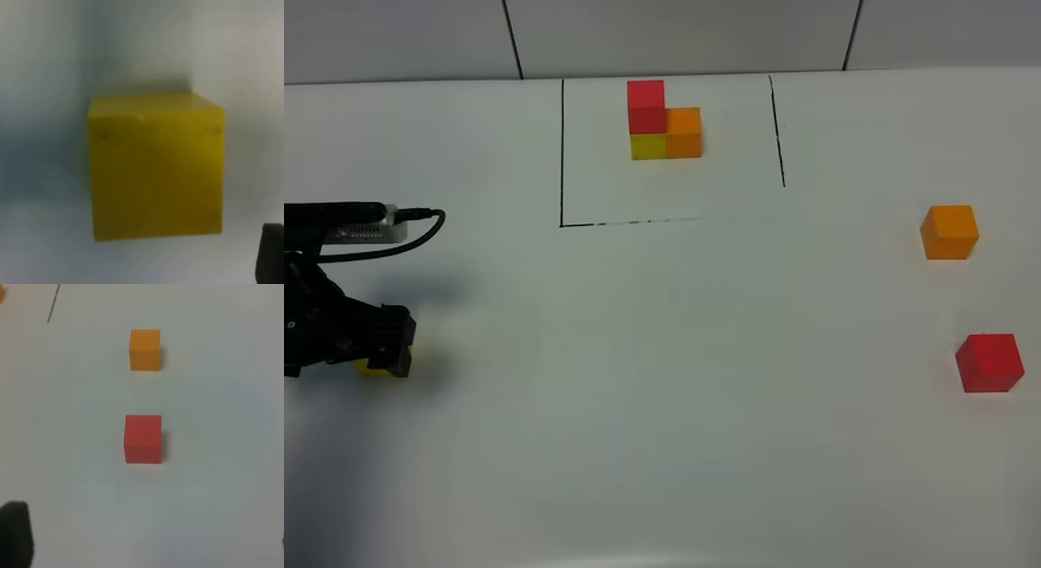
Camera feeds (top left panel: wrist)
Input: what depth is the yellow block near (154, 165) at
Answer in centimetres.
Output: 11.2 centimetres, roughly.
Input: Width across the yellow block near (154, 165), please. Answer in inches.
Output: Around 1.6 inches across.
